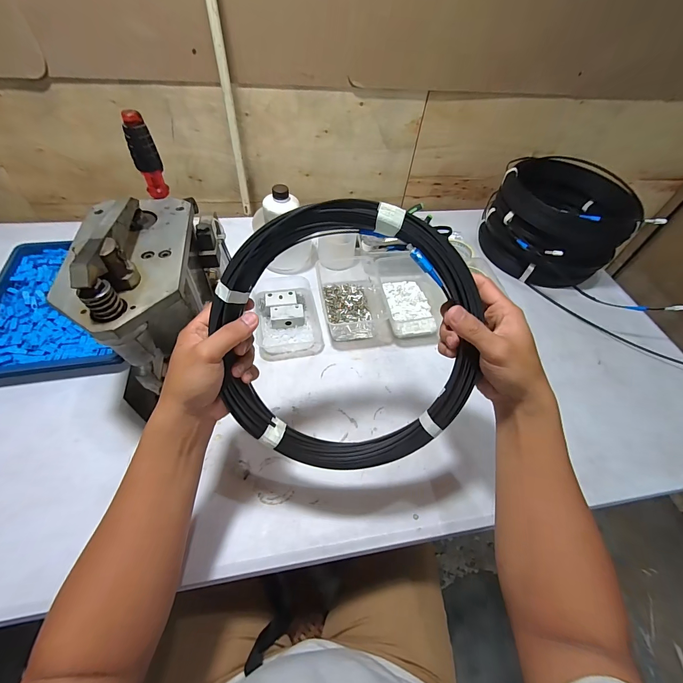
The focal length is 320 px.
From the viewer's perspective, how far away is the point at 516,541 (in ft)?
1.064

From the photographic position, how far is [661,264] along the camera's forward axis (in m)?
1.186

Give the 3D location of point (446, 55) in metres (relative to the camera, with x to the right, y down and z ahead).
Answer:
(0.234, -0.637, 0.722)

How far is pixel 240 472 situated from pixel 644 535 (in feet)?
4.376

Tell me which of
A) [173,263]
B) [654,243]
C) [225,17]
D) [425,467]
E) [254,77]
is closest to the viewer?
[173,263]

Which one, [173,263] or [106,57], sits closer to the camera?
[173,263]

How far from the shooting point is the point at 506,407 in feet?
1.102

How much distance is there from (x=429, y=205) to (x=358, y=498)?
896 millimetres

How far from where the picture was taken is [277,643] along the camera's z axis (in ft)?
1.566

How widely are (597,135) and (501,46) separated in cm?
42.1

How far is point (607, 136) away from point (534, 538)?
1.144m

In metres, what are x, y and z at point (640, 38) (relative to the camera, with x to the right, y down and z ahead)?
(0.676, -0.684, 0.734)

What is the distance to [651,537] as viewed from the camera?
1.037 meters

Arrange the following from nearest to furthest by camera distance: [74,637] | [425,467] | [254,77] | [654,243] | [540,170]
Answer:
[74,637] < [425,467] < [254,77] < [540,170] < [654,243]

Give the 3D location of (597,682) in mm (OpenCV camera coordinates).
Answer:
(193, 256, 244)

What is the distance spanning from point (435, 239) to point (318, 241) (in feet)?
1.465

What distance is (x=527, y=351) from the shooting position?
0.308m

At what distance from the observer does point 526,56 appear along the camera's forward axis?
0.746 m

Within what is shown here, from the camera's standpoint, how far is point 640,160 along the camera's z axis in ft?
3.281

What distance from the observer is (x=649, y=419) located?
0.556 metres

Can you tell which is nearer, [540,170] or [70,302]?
[70,302]

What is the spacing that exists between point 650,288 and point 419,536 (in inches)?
55.69

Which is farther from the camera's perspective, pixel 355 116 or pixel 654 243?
pixel 654 243
